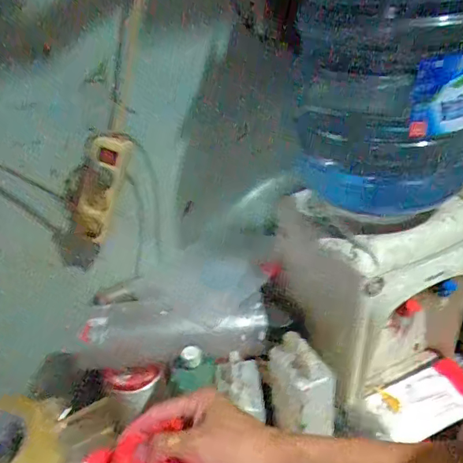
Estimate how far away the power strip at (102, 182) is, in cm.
73.5
